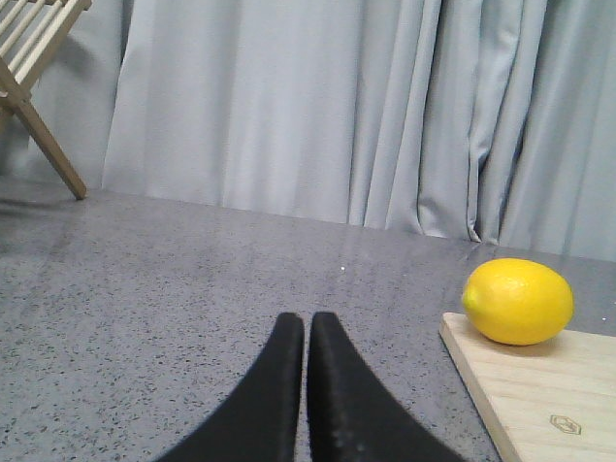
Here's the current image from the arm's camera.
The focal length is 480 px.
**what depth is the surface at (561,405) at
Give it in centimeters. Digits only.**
30.4

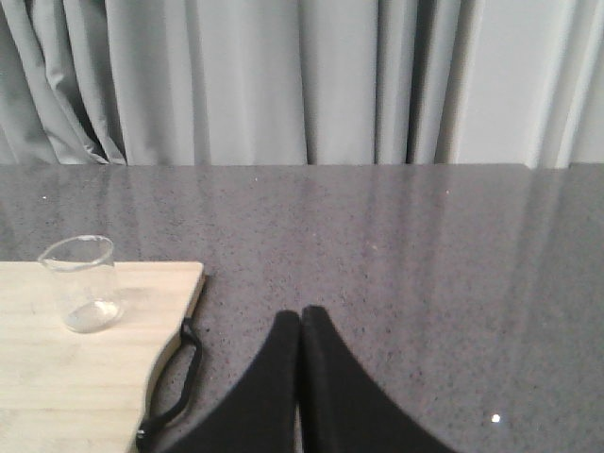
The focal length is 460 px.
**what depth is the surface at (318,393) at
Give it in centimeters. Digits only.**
7.8

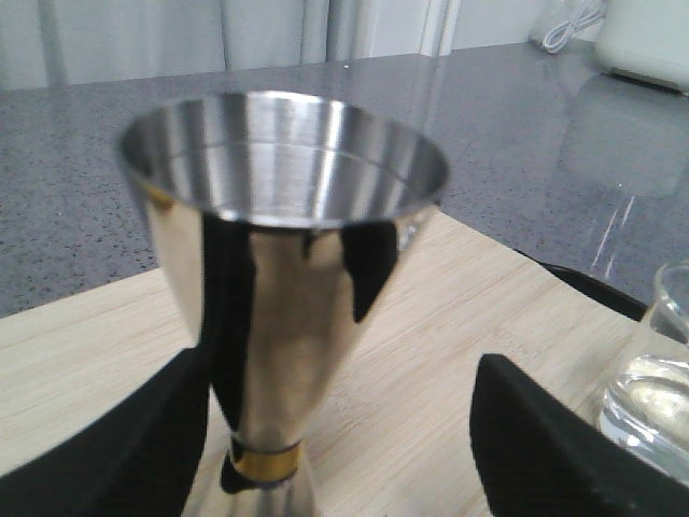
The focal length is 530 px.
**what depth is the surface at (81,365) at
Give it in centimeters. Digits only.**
18.7

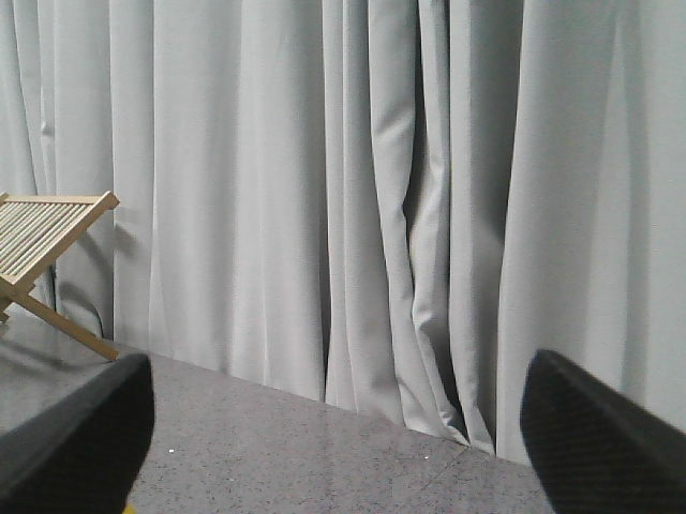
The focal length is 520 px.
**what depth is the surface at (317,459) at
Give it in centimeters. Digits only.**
53.7

